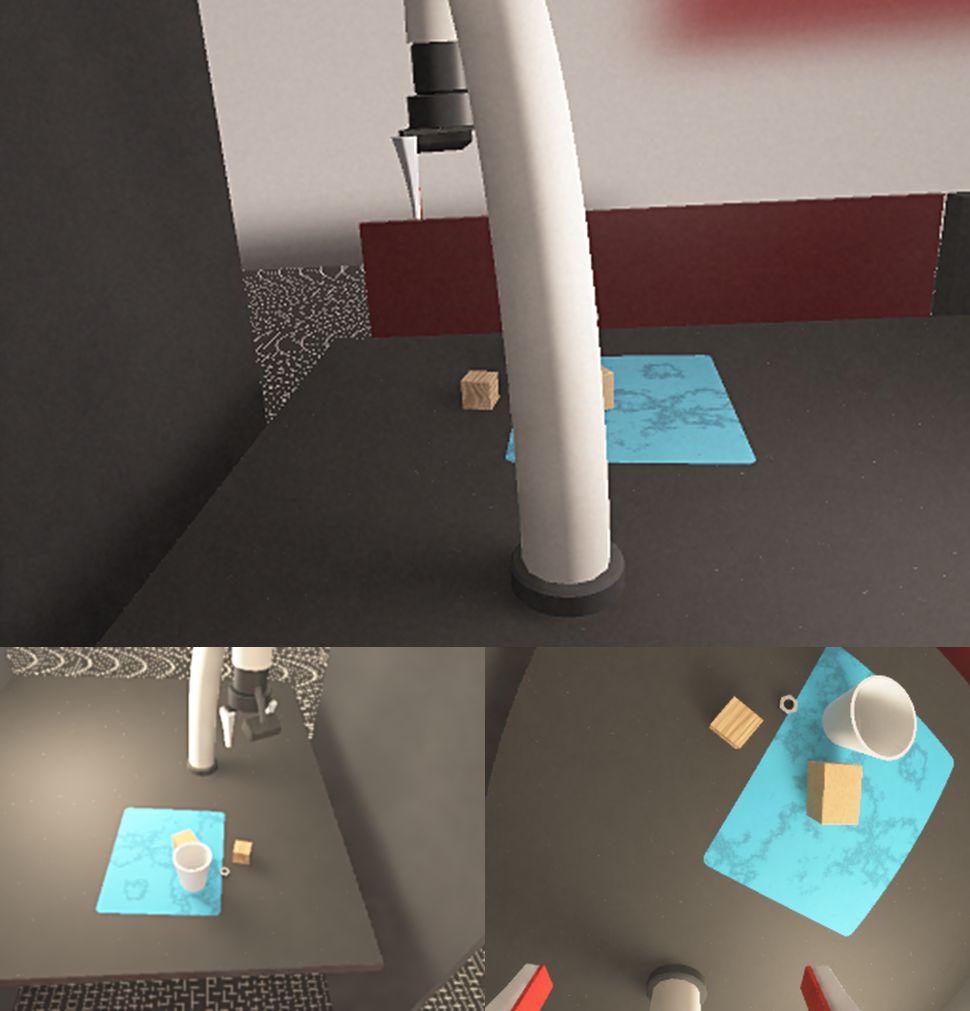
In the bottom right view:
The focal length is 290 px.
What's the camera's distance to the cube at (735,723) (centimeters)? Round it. Somewhere near 26 centimetres.
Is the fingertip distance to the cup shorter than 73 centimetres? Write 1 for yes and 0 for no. 1
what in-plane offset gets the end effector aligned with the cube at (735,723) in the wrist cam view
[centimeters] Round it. Move 4 centimetres right and 9 centimetres up.
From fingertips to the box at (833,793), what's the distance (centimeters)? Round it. Something like 26 centimetres.
